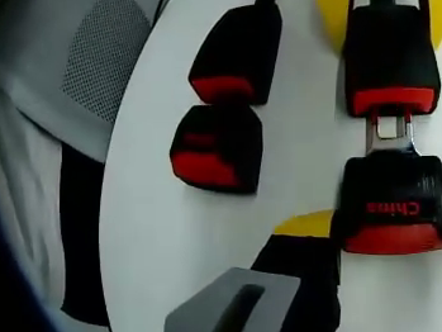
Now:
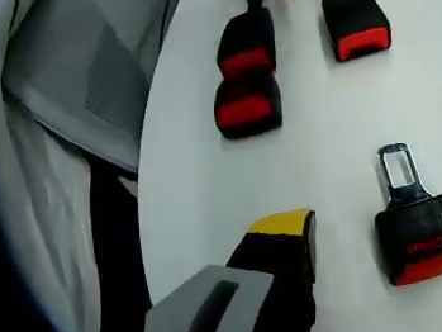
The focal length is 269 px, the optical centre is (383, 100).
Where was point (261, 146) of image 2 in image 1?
[227, 207]
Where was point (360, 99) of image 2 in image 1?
hidden
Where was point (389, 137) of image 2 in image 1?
hidden
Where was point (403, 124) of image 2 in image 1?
hidden
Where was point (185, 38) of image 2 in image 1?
[185, 16]
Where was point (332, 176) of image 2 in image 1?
hidden
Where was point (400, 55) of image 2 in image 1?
out of view
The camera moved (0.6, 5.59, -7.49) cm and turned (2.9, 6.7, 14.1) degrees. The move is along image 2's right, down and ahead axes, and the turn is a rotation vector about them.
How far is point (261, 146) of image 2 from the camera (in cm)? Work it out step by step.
In image 1: (227, 207)
Lens distortion: too large to triangulate
Depth ≈ 18.8 cm
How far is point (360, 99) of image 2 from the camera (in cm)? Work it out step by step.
In image 1: hidden, so can't triangulate
Depth ≈ 21.3 cm
